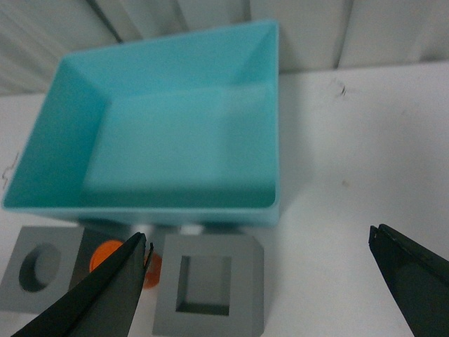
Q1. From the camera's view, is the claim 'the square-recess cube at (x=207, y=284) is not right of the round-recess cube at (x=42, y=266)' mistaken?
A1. Yes

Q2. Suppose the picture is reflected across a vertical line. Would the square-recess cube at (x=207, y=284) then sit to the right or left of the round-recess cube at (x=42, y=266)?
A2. Left

